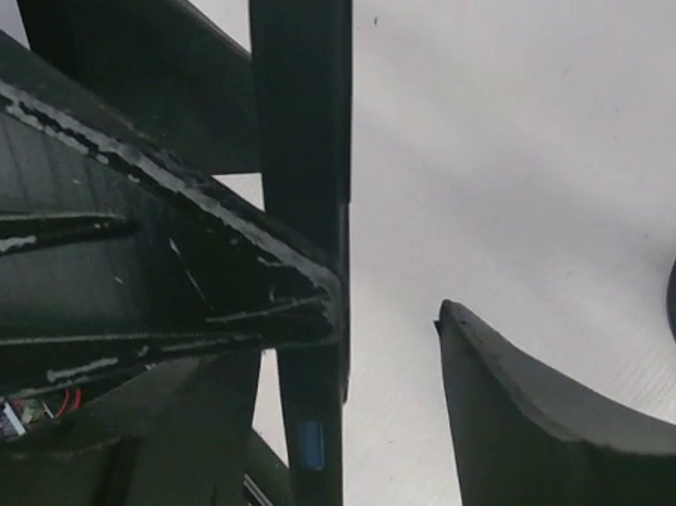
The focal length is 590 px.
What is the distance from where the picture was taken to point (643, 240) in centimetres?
31.2

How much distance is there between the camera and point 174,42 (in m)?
0.149

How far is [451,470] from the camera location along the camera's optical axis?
0.341 m

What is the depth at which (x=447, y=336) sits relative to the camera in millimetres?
130

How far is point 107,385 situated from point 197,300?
1.302 feet

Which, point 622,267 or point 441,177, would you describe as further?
point 441,177

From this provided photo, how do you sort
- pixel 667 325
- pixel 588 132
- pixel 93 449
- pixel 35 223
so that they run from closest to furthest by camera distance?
pixel 93 449
pixel 35 223
pixel 667 325
pixel 588 132

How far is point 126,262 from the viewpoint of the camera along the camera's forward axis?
8.8 cm

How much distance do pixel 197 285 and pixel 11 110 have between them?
34mm

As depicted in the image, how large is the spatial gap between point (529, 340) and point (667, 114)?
0.147 meters

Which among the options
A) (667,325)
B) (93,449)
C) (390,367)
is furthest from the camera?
(390,367)

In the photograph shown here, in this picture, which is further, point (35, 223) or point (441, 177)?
point (441, 177)

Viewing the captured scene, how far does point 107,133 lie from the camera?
0.079 m

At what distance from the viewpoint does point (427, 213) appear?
0.367 metres

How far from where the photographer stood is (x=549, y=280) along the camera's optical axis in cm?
33.1

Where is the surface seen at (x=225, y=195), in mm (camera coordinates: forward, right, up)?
(86, -16, 8)

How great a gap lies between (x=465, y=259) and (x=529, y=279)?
0.130ft

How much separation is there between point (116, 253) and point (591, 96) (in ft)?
1.045

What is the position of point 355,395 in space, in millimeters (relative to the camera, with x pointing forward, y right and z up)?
(372, 12, -91)

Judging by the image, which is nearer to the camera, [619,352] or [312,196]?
[312,196]

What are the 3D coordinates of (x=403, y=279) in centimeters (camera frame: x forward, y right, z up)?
(36.9, 4.2, -1.7)

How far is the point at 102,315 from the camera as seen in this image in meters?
0.092

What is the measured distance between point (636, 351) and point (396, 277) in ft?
0.469
